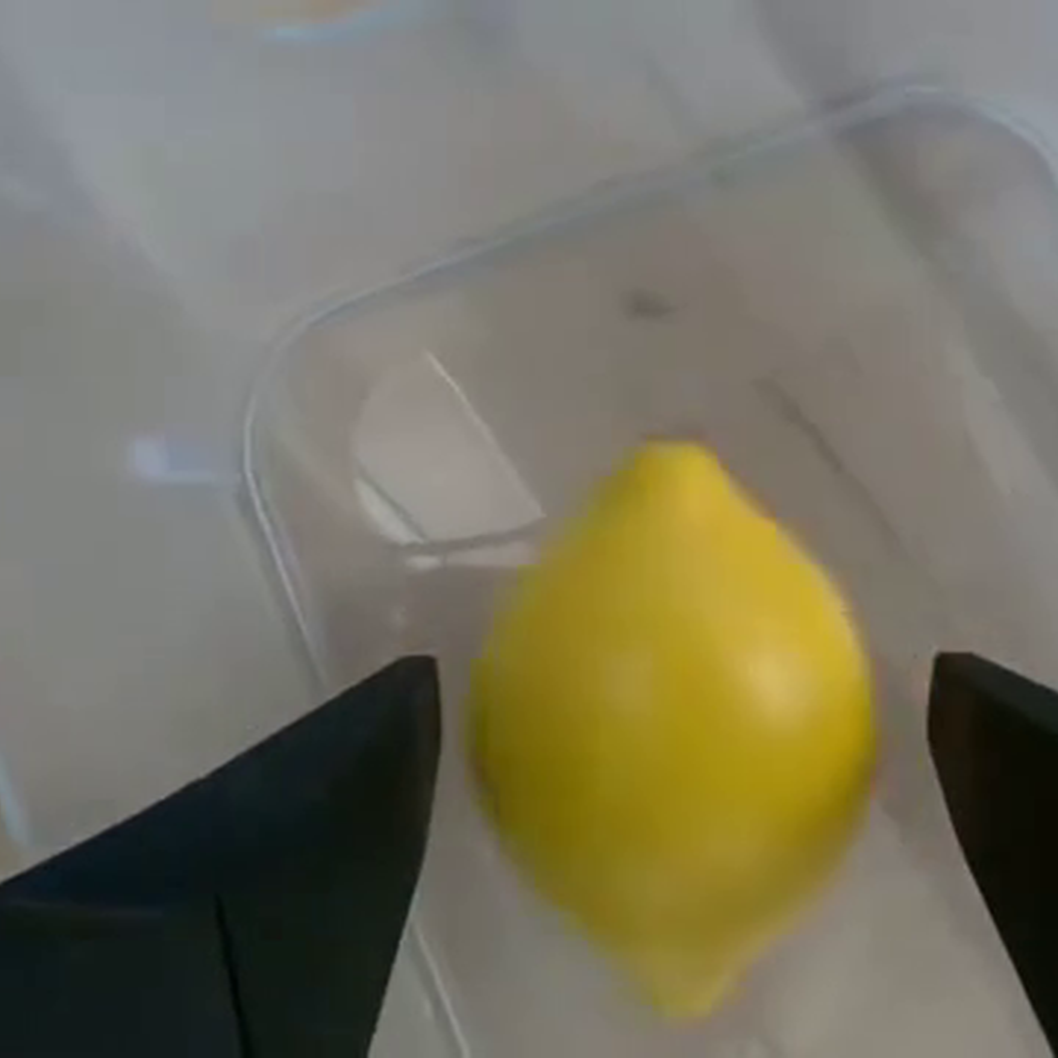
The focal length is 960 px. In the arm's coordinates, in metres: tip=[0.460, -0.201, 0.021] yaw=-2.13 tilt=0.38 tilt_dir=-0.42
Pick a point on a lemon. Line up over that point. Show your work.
Lemon: pixel (674, 715)
Going straight down, the gripper lands at: (694, 696)
Error right in the picture: about -0.003 m
Error up in the picture: about -0.001 m
Picture right, in the arm's axes = (cos(yaw), sin(yaw)) = (cos(-2.13), sin(-2.13)) = (-0.531, -0.848)
Picture up, in the arm's axes = (-sin(yaw), cos(yaw)) = (0.848, -0.531)
Move = error right * picture right + error up * picture up = -0.003 * (-0.531, -0.848) + (-0.001) * (0.848, -0.531) = (0.001, 0.003) m
New position = tip + move = (0.460, -0.201) + (0.001, 0.003) = (0.461, -0.198) m
Distance to move = sqrt(0.001^2 + 0.003^2) = 0.003 m
Lined up before the move (within 0.02 m)? 0.003 < 0.02, so yes
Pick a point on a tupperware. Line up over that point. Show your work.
Tupperware: pixel (971, 386)
Going straight down, the gripper lands at: (694, 696)
Error right in the picture: about 0.038 m
Error up in the picture: about 0.039 m
Picture right, in the arm's axes = (cos(yaw), sin(yaw)) = (cos(-2.13), sin(-2.13)) = (-0.531, -0.848)
Picture up, in the arm's axes = (-sin(yaw), cos(yaw)) = (0.848, -0.531)
Move = error right * picture right + error up * picture up = 0.038 * (-0.531, -0.848) + 0.039 * (0.848, -0.531) = (0.013, -0.053) m
New position = tip + move = (0.460, -0.201) + (0.013, -0.053) = (0.473, -0.254) m
Distance to move = sqrt(0.013^2 + (-0.053)^2) = 0.055 m
Lined up before the move (within 0.02 m)? 0.055 >= 0.02, so no
